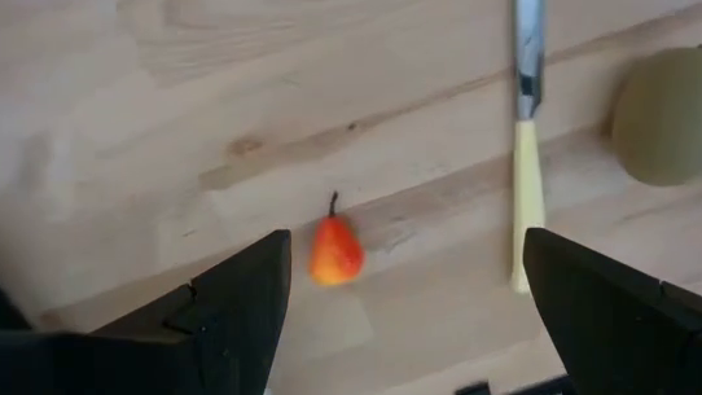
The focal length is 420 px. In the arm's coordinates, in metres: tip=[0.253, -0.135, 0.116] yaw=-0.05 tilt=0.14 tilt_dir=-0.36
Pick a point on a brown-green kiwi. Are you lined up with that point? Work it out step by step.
Brown-green kiwi: pixel (681, 114)
Spot straight below the gripper: (355, 118)
Gap right in the picture: about 0.154 m
Gap up in the picture: about 0.008 m
Picture right, in the arm's axes = (cos(yaw), sin(yaw)) = (cos(-0.05), sin(-0.05)) = (0.999, -0.050)
Picture up, in the arm's axes = (-sin(yaw), cos(yaw)) = (0.050, 0.999)
Move = gap right * picture right + gap up * picture up = 0.154 * (0.999, -0.050) + 0.008 * (0.050, 0.999) = (0.154, 0.000) m
Target = tip + move = (0.253, -0.135) + (0.154, 0.000) = (0.407, -0.135) m
Distance to move = sqrt(0.154^2 + 0.000^2) = 0.154 m
Lined up (within 0.02 m)? 0.154 >= 0.02, so no
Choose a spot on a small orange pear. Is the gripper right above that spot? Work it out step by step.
Small orange pear: pixel (336, 254)
Spot straight below the gripper: (355, 118)
Gap right in the picture: about -0.014 m
Gap up in the picture: about -0.069 m
Picture right, in the arm's axes = (cos(yaw), sin(yaw)) = (cos(-0.05), sin(-0.05)) = (0.999, -0.050)
Picture up, in the arm's axes = (-sin(yaw), cos(yaw)) = (0.050, 0.999)
Move = gap right * picture right + gap up * picture up = -0.014 * (0.999, -0.050) + (-0.069) * (0.050, 0.999) = (-0.017, -0.068) m
Target = tip + move = (0.253, -0.135) + (-0.017, -0.068) = (0.236, -0.203) m
Distance to move = sqrt((-0.017)^2 + (-0.068)^2) = 0.070 m
Lined up (within 0.02 m)? 0.070 >= 0.02, so no
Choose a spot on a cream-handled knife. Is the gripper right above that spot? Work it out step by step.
Cream-handled knife: pixel (527, 127)
Spot straight below the gripper: (355, 118)
Gap right in the picture: about 0.094 m
Gap up in the picture: about -0.006 m
Picture right, in the arm's axes = (cos(yaw), sin(yaw)) = (cos(-0.05), sin(-0.05)) = (0.999, -0.050)
Picture up, in the arm's axes = (-sin(yaw), cos(yaw)) = (0.050, 0.999)
Move = gap right * picture right + gap up * picture up = 0.094 * (0.999, -0.050) + (-0.006) * (0.050, 0.999) = (0.094, -0.011) m
Target = tip + move = (0.253, -0.135) + (0.094, -0.011) = (0.347, -0.146) m
Distance to move = sqrt(0.094^2 + (-0.011)^2) = 0.095 m
Lined up (within 0.02 m)? 0.095 >= 0.02, so no
